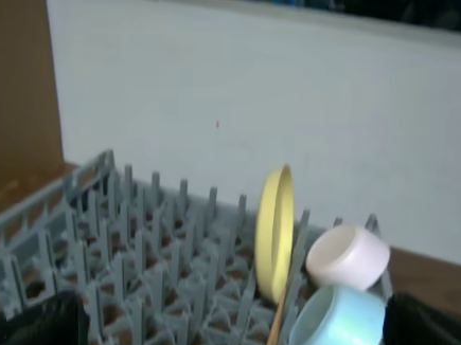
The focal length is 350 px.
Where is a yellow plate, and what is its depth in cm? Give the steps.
Location: (267, 282)
Opposite edges: (268, 298), (280, 168)
Apparent span = sqrt((280 - 268)**2 + (298 - 168)**2) = 131 px
Physical span ~ 16.1 cm
Depth = focal length * physical span / apparent span = 350 * 16.1 / 131 = 43.0 cm
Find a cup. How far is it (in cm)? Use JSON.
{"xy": [336, 333], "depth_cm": 32.2}
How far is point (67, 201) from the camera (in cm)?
54.0
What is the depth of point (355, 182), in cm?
63.0
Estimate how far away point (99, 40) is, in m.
0.63
